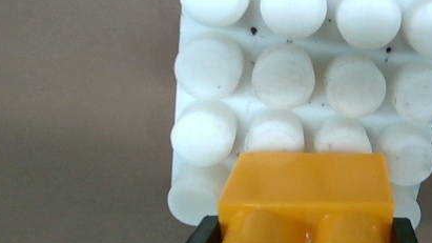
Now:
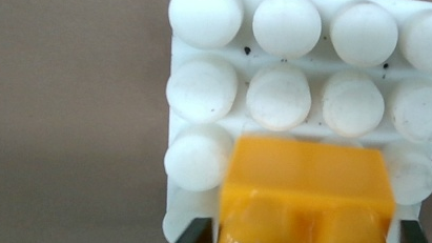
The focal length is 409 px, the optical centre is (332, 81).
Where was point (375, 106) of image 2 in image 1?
[377, 88]
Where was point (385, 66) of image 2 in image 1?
[388, 50]
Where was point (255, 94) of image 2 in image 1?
[261, 72]
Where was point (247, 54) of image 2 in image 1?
[253, 34]
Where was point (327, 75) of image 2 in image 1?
[331, 56]
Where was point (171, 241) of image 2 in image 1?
[176, 214]
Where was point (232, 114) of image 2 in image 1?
[238, 92]
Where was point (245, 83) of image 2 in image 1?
[251, 63]
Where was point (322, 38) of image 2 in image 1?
[327, 20]
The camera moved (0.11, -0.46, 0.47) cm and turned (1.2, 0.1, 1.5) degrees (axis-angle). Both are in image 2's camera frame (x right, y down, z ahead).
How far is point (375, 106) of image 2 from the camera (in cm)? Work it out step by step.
Match in image 1: (377, 88)
Lens distortion: small
Corrected for the turn = (377, 88) rotated by (-1.2, -0.1, -1.5) degrees = (377, 95)
Disparity in y = 95 - 106 = -11 px
Pixels from centre = 95 - 81 = 14 px
Depth = (focal length * move down - pixels from centre * move ahead) / disparity = (409 * (-0.46) - 14 * 0.47) / (-11) = (-188.14 - 6.58) / (-11) = -194.72 / (-11) = 17.7 cm
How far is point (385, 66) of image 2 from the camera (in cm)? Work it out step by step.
Match in image 1: (388, 50)
Lens distortion: small
Corrected for the turn = (388, 50) rotated by (-1.2, -0.1, -1.5) degrees = (386, 57)
Disparity in y = 57 - 66 = -9 px, too small to triangulate
Estimated depth ~ 18.2 cm
